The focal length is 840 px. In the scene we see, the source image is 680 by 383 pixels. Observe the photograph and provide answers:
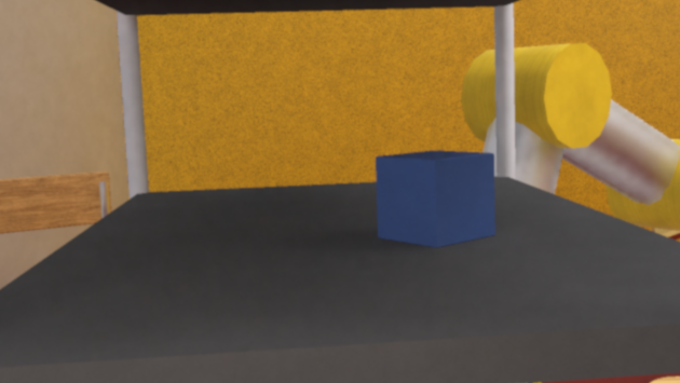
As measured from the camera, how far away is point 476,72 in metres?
0.913

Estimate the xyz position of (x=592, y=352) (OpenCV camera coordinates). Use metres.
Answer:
(0.083, 0.053, 0.272)

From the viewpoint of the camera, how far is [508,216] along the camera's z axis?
1.675 feet

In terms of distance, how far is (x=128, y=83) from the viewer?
2.286ft

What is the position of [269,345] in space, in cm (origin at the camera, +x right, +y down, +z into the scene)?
(-2.3, 4.9, 26.9)

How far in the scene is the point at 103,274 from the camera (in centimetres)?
38.9

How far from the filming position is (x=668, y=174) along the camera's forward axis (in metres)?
0.940

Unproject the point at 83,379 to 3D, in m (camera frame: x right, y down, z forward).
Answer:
(-0.079, 0.058, 0.262)

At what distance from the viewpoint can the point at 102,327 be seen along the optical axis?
299mm

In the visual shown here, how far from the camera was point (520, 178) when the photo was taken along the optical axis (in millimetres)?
860

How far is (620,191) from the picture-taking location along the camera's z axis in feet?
3.185

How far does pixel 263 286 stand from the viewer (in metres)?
0.352
